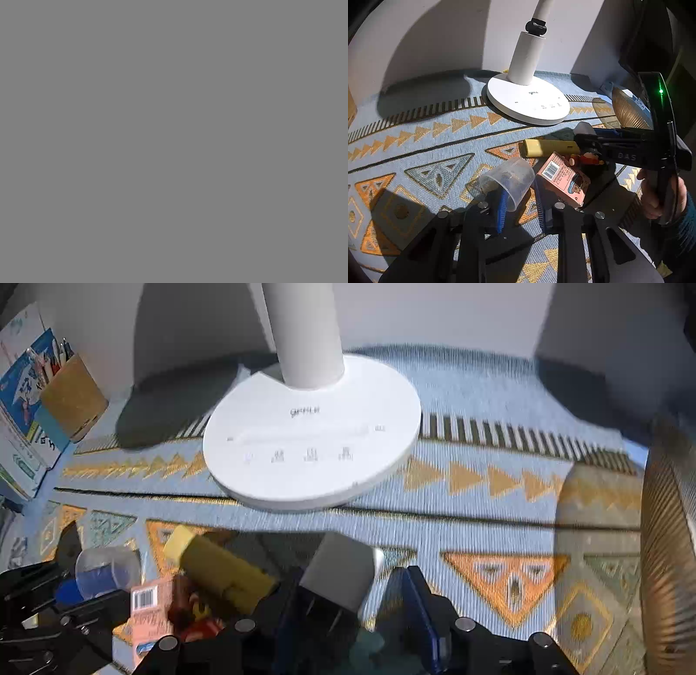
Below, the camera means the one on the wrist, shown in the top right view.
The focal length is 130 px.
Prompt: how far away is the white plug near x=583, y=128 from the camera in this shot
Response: 18.8 centimetres.

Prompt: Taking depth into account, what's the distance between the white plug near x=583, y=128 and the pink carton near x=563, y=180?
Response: 10.3 centimetres.

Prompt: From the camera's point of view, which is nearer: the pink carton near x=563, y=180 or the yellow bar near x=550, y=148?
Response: The pink carton.

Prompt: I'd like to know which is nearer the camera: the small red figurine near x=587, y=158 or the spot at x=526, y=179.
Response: The spot at x=526, y=179.

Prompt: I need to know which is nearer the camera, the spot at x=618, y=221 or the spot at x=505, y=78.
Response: The spot at x=618, y=221.

